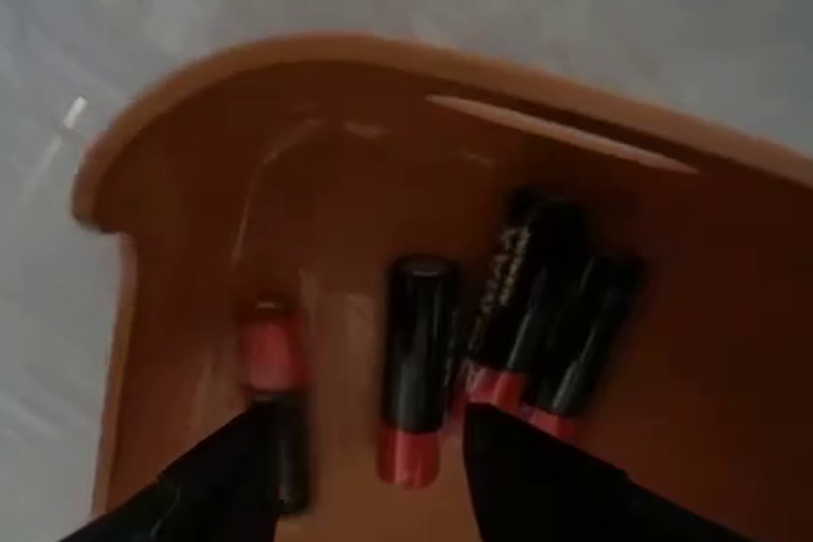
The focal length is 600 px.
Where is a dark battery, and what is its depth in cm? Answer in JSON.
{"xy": [422, 276], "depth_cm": 12.1}
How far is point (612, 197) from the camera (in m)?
0.12
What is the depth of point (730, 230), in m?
0.12
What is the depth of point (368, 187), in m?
0.12
